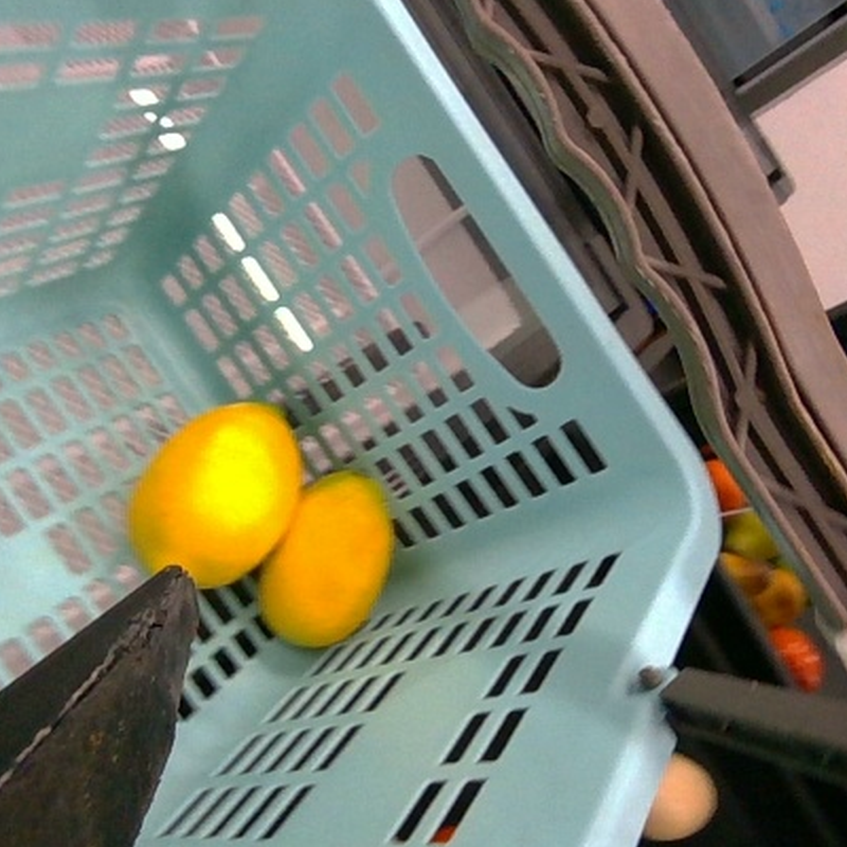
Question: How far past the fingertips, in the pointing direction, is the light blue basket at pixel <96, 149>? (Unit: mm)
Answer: Along the tool axis, the light blue basket at pixel <96, 149> sits beyond the tool tip by 240 mm.

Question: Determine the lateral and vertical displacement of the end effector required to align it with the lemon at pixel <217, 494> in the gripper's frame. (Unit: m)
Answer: Aligning the claw with the lemon at pixel <217, 494> in the end effector's frame takes 0.106 m to the left and 0.130 m down.

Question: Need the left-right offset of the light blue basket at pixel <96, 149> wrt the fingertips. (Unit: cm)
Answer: The left/right gap between the gripper fingers and the light blue basket at pixel <96, 149> measures 14.0 cm to the left.

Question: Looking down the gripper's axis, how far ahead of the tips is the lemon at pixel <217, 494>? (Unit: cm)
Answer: The approach-axis offset between the TCP and the lemon at pixel <217, 494> is 20.9 cm.

